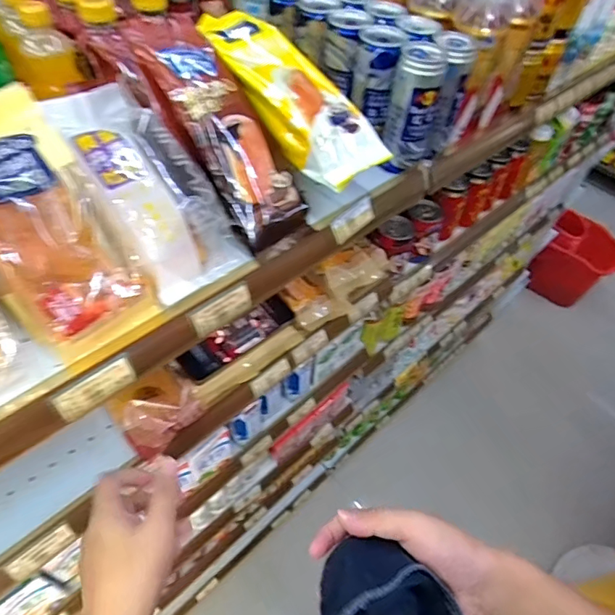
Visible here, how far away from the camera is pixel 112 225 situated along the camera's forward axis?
1.194 feet

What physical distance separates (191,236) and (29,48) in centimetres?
33.9

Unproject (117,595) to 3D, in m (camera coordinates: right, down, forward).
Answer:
(-0.139, 0.210, 0.341)

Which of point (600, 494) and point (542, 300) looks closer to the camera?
point (600, 494)

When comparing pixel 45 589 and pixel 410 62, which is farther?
pixel 45 589

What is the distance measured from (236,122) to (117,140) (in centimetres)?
12.0

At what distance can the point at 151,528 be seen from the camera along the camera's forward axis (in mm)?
379

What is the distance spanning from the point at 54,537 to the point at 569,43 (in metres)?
0.892

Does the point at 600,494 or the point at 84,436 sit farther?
the point at 600,494

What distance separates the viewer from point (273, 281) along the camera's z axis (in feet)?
1.537

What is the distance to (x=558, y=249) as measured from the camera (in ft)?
6.593

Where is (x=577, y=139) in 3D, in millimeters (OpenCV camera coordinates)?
(600, -373, 1041)

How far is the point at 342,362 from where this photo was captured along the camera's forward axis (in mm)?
863

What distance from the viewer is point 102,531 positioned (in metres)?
0.377

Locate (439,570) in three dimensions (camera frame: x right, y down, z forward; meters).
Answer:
(0.102, 0.202, 0.360)

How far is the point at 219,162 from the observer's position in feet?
1.462

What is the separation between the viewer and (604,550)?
1.488 meters

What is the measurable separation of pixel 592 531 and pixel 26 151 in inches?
84.81

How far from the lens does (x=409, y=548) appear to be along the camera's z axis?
0.370 metres

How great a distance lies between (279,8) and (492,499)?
2108mm

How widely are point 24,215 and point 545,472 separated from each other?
2.118 meters

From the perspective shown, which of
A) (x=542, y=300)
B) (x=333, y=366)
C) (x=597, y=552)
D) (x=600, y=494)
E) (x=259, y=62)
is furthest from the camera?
(x=542, y=300)

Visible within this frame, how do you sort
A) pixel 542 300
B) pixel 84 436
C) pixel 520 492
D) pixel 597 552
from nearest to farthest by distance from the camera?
pixel 84 436
pixel 597 552
pixel 520 492
pixel 542 300
